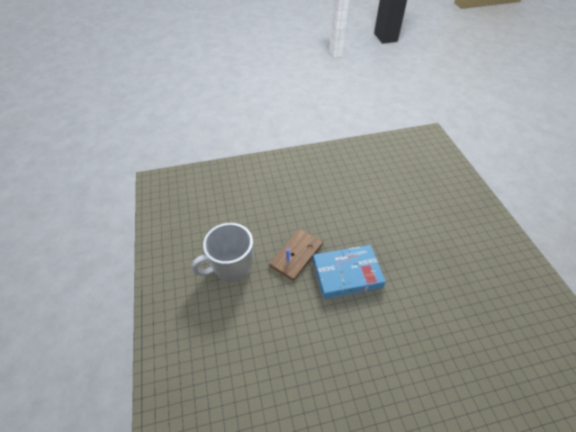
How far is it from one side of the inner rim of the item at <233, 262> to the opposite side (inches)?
2.7 inches

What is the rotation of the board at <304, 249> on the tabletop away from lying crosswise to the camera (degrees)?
55 deg

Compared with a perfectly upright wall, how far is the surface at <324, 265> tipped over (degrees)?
90 deg

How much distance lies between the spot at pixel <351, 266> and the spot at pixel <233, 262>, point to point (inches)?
7.5 inches

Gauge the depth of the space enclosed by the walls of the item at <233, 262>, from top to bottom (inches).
2.6 inches

